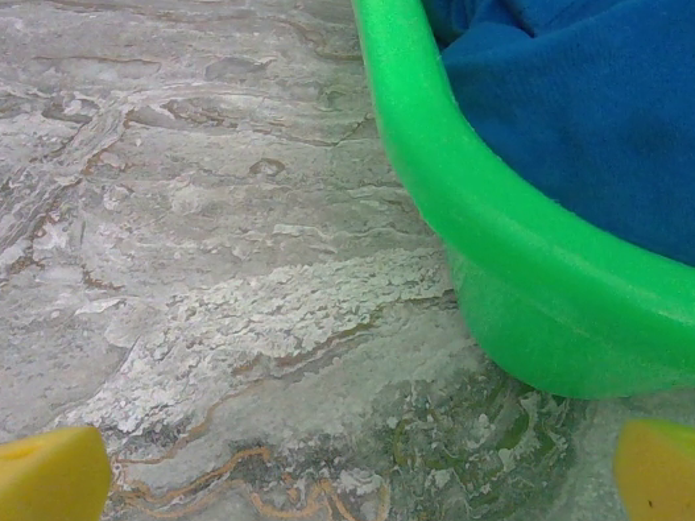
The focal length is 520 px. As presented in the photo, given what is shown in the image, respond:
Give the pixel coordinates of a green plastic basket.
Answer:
(487, 240)

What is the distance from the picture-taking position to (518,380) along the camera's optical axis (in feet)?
0.53

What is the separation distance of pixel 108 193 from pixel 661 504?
0.678ft

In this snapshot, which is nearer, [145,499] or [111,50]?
[145,499]

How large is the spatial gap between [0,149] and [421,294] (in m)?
0.19

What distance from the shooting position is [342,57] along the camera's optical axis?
0.27m

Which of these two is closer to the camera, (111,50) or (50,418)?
(50,418)

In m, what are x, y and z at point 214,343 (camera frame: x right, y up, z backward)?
(-0.044, -0.027, -0.170)

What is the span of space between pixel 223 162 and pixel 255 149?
0.050 feet

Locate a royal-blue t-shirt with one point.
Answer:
(619, 107)

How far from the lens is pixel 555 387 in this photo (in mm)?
144

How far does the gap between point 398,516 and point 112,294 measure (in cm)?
11.9

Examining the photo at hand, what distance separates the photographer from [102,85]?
255 millimetres

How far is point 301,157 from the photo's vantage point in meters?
0.22

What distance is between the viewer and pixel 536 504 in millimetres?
140

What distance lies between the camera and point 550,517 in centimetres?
13.8

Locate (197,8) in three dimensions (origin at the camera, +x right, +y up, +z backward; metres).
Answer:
(-0.089, 0.149, -0.301)

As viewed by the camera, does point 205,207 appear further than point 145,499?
Yes

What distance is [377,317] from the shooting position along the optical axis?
0.578 ft
